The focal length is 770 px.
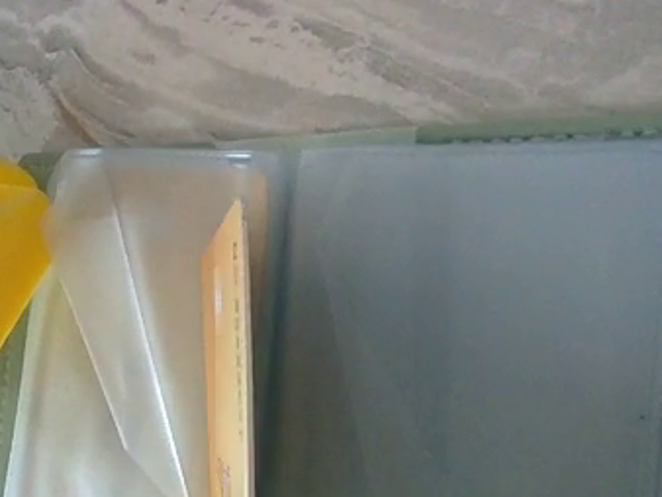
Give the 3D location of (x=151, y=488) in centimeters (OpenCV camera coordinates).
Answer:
(-3.6, 4.8, 14.6)

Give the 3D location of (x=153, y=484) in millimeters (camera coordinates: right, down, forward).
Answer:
(-35, 47, 146)

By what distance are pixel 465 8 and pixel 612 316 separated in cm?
5.5

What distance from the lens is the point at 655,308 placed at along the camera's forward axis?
0.113m

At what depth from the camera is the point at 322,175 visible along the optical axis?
14.1 cm

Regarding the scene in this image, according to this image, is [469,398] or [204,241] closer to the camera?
[469,398]

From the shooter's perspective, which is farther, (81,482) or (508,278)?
(81,482)

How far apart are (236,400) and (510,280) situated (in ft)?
0.154

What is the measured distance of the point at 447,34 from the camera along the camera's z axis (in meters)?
0.132

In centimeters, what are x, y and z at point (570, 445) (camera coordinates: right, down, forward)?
(3.5, 2.9, 11.4)

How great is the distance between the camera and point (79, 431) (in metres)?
0.158

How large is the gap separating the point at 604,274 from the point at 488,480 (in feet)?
0.115

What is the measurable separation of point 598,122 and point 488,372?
1.60 inches

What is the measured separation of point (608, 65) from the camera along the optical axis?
0.120m

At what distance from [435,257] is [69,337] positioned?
82 mm

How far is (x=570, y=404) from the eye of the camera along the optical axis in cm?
11.5

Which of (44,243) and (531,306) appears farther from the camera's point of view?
(44,243)

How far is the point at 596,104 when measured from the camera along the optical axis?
120 mm

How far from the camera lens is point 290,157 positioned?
14.5 cm

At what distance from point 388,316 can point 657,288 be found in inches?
1.61

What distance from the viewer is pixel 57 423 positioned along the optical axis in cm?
16.1
